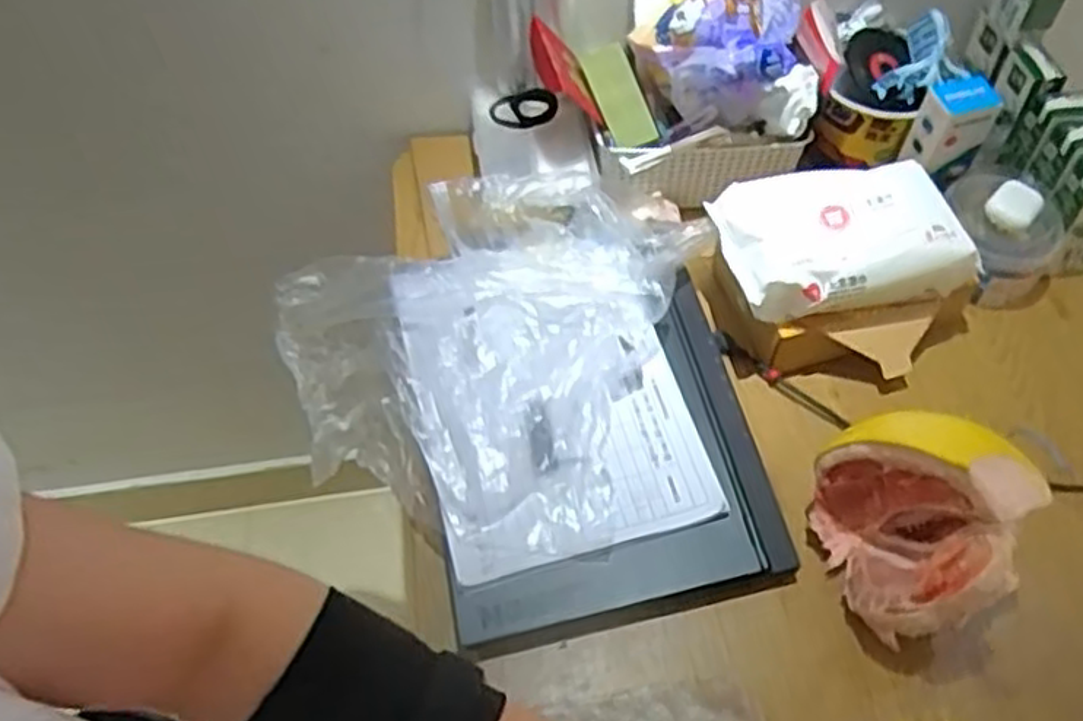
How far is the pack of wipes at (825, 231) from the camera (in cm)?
81.3
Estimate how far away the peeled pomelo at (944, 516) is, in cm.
67.9
